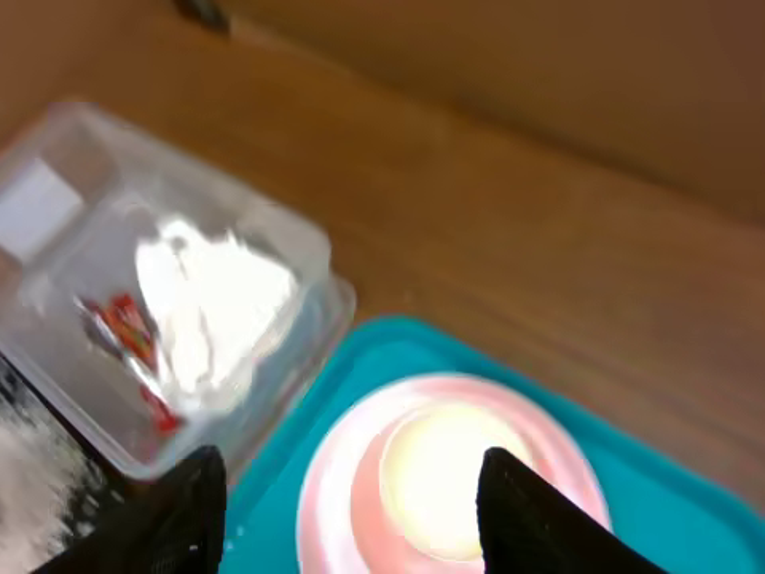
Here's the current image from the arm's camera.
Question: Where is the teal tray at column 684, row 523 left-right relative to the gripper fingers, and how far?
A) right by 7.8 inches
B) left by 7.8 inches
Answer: A

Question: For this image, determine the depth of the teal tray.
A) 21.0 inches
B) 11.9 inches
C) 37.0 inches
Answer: B

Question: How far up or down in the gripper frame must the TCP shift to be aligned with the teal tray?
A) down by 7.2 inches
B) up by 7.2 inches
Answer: A

